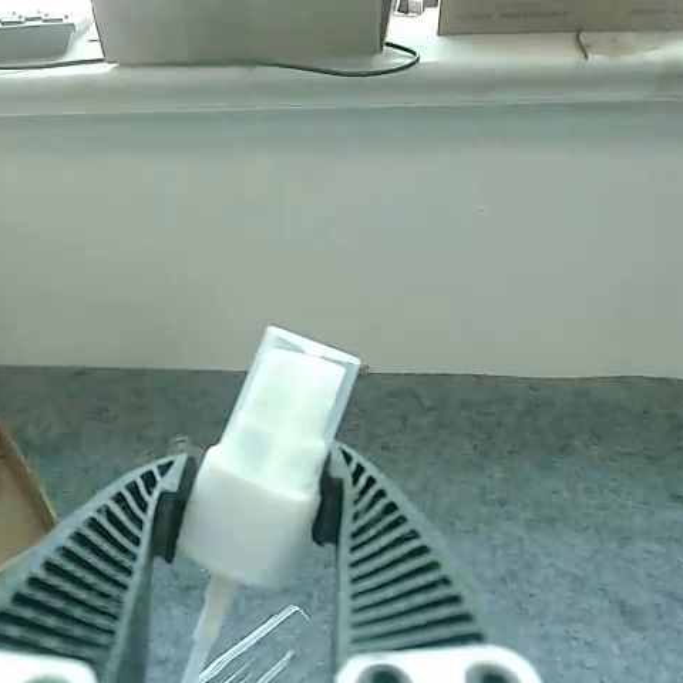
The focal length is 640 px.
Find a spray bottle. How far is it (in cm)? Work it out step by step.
Position in the image: (255, 494)
Edges: (192, 493), (309, 530)
Size in pixels = √((309 − 192)² + (530 − 493)²) = 123 px
Actual size ≈ 2.2 cm
Depth = focal length × actual size ÷ size in pixels = 640 × 2.2 ÷ 123 = 11.4 cm
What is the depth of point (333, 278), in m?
0.508
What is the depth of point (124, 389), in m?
0.566
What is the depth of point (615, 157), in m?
0.423
